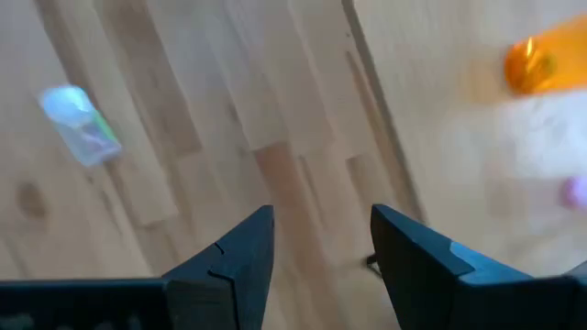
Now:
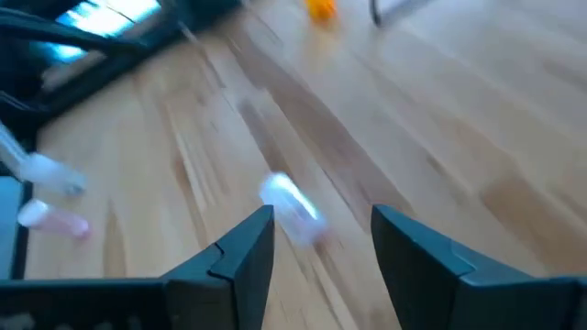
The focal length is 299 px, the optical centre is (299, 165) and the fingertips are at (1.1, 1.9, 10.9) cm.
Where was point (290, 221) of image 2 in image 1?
[76, 136]
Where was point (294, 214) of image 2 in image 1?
[82, 130]
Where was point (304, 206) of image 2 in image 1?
[99, 125]
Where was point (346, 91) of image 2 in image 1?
out of view
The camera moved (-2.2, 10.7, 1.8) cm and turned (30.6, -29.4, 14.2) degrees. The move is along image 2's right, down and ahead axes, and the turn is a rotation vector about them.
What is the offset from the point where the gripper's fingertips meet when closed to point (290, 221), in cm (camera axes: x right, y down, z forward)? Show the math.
In image 1: (76, 136)
Lens distortion: small
Without the rotation = (76, 136) rotated by (-30.6, 29.4, -14.2) degrees = (268, 331)
Shift in y = 331 - 221 = 110 px
Pixels from centre = 331 - 165 = 166 px
Depth = (focal length × move down - pixels from centre × move ahead) / shift = (299 × 10.7 - 166 × 1.8) / 110 = (3199.3 - 298.8) / 110 = 2900.5 / 110 = 26.4 cm
Right of the camera = (x - centre x) × depth / focal length = (290 - 299) × 26.4 / 299 = -0.8 cm
Down from the camera = (y - centre y) × depth / focal length = (221 - 165) × 26.4 / 299 = 4.9 cm
From the fingertips = (right, down, depth) - fingertips = (-0.8, 4.9, 26.4) - (1.1, 1.9, 10.9) = (-1.9, 3.0, 15.5) cm
Would closing now pinch that exact spot? no
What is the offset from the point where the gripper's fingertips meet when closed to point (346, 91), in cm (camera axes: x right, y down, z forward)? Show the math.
In image 1: out of view, so can't triangulate
Depth by eye ≈ 33.2 cm
Right of the camera = (x - centre x) × depth / focal length = (346 - 299) × 33.2 / 299 = 5.2 cm
Down from the camera = (y - centre y) × depth / focal length = (91 - 165) × 33.2 / 299 = -8.2 cm
From the fingertips = (right, down, depth) - fingertips = (5.2, -8.2, 33.2) - (1.1, 1.9, 10.9) = (4.1, -10.1, 22.3) cm
Would closing now pinch that exact spot? no
